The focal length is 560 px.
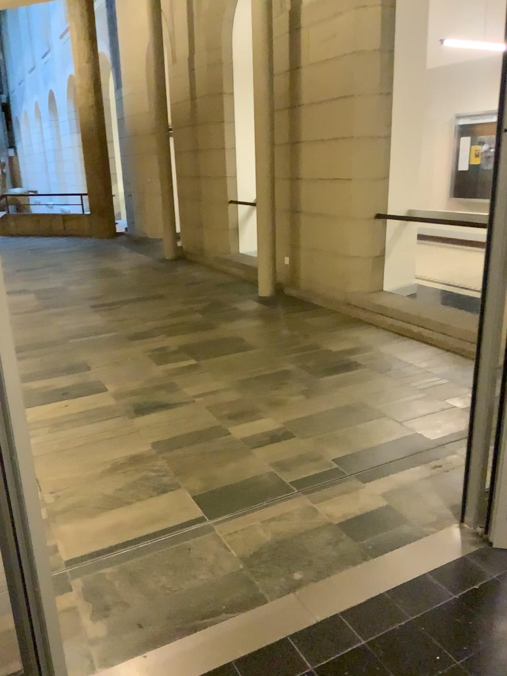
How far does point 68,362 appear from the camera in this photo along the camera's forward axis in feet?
14.6

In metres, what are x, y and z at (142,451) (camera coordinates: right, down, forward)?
(-0.59, 0.66, 3.04)

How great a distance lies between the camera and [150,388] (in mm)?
3906

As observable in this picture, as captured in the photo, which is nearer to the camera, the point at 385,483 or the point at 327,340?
the point at 385,483

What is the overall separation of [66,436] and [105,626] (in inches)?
60.2

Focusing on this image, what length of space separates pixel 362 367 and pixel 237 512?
6.57 ft

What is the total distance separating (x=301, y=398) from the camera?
3682mm

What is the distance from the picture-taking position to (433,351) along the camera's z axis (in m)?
4.48

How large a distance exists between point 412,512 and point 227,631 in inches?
39.5

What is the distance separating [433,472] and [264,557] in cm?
102

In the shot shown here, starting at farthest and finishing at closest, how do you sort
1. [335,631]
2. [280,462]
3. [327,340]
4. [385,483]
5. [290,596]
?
[327,340]
[280,462]
[385,483]
[290,596]
[335,631]

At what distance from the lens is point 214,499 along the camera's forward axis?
2.60m

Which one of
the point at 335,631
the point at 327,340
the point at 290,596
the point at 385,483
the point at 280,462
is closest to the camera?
the point at 335,631

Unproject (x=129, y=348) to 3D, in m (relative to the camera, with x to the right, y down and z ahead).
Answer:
(-1.04, 0.15, 4.74)

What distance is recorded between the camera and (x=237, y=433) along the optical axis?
127 inches

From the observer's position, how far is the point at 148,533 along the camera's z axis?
7.72 feet

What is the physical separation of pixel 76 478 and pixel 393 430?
174cm

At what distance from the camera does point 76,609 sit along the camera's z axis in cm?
194

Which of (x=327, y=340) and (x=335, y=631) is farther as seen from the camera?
(x=327, y=340)

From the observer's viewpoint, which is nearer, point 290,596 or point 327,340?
point 290,596

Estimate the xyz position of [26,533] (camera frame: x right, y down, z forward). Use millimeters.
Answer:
(-526, 472, 1306)

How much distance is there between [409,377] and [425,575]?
6.68 ft

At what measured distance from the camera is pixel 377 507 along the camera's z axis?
2.49 meters
